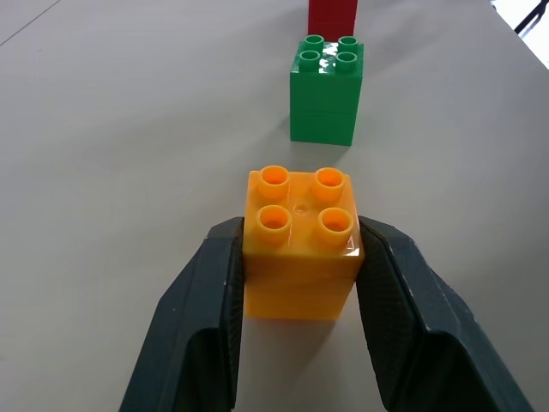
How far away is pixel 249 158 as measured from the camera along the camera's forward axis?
17.1 centimetres

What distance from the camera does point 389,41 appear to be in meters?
0.24

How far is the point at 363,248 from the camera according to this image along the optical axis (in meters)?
0.09

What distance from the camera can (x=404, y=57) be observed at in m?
0.22

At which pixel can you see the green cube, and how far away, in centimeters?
(326,86), 15.1 centimeters

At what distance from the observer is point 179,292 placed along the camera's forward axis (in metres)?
0.07

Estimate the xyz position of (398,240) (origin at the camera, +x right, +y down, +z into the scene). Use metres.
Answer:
(0.029, 0.008, 0.079)

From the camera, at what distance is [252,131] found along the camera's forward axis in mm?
185

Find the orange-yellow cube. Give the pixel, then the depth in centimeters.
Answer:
(300,243), 8.5 centimeters

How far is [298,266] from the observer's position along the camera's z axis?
0.284 ft

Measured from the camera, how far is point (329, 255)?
8.3 centimetres

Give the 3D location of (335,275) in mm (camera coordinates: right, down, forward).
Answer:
(16, 18, 90)

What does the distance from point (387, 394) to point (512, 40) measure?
0.26 meters

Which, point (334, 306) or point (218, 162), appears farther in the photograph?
point (218, 162)

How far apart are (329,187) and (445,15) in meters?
0.25

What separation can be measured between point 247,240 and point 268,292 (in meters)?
0.02

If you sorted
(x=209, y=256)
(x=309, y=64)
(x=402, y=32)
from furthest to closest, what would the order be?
1. (x=402, y=32)
2. (x=309, y=64)
3. (x=209, y=256)

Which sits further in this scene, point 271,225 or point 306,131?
point 306,131

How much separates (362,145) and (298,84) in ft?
0.15
